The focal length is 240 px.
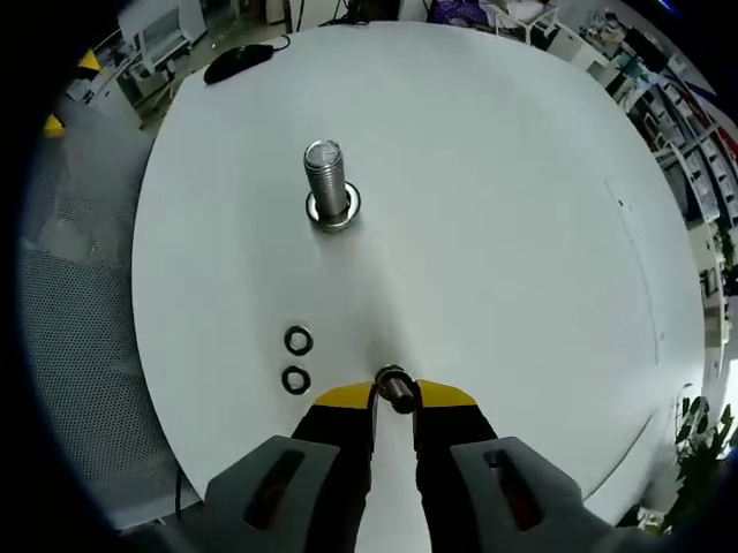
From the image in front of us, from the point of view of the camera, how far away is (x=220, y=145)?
176 mm

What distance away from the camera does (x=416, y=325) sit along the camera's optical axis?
6.02 inches

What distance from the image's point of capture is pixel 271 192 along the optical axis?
16.6cm

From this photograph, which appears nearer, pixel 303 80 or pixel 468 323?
pixel 468 323

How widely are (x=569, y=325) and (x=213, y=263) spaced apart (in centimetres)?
29.0

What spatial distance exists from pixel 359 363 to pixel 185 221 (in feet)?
0.613

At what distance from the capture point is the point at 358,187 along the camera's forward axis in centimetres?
17.3

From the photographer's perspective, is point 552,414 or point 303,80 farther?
point 303,80

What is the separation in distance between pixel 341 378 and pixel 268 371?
0.162 ft

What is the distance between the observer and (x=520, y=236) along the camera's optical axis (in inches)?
6.92

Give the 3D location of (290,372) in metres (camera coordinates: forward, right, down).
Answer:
(0.138, -0.060, 0.062)

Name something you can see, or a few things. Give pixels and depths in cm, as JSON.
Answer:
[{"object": "threaded stud", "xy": [329, 181], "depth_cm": 11.4}, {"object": "white tabletop", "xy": [520, 229], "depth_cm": 17.7}]

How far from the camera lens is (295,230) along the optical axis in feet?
0.527

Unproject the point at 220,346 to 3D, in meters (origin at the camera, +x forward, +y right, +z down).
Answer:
(0.137, -0.114, 0.050)

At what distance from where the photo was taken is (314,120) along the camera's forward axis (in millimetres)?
188

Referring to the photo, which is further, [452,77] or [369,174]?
[452,77]

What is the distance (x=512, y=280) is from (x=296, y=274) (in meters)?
0.154

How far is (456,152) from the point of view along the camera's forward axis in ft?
0.623
